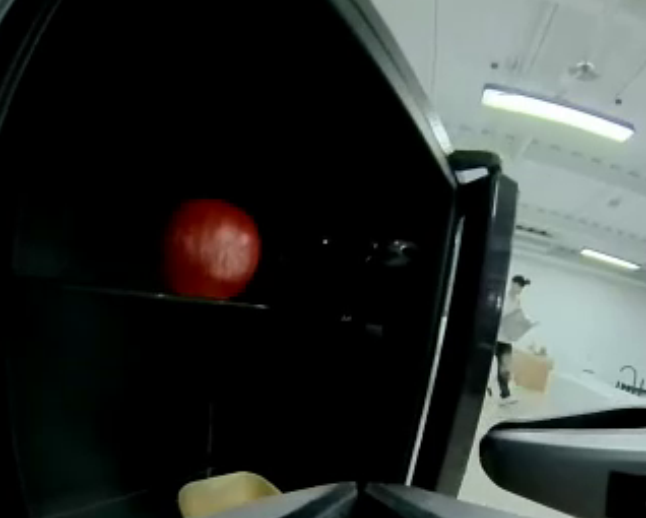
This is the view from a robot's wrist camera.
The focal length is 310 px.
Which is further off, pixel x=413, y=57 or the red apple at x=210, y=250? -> pixel x=413, y=57
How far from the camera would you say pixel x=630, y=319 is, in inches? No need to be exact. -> about 146 inches
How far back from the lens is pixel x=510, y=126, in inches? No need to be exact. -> about 112 inches
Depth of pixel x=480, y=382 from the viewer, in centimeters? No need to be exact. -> about 26 centimeters
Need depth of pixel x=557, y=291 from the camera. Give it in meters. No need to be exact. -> about 4.41 meters
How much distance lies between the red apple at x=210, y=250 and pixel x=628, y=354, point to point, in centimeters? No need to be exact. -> about 626 centimeters
